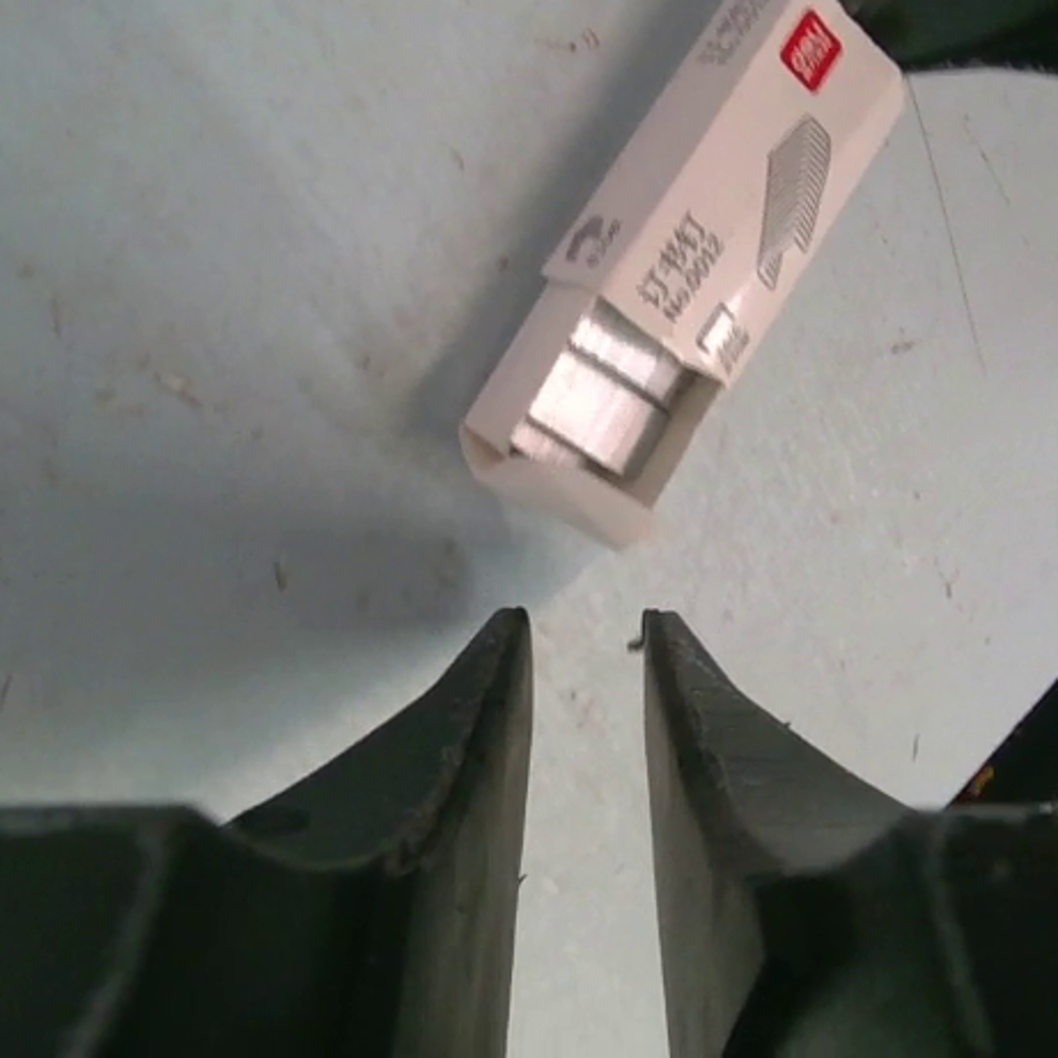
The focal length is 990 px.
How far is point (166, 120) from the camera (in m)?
0.11
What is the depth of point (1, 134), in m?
0.11
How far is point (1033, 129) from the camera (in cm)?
19.3
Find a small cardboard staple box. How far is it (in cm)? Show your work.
Position in the image: (694, 237)
Edges: (595, 195), (780, 306)
Span in the image = √((780 - 595)² + (306 - 195)²) = 216 px
Physical span ≈ 3.2 cm
Distance = focal length × physical span / span in the image = 990 × 3.2 / 216 = 14.7 cm
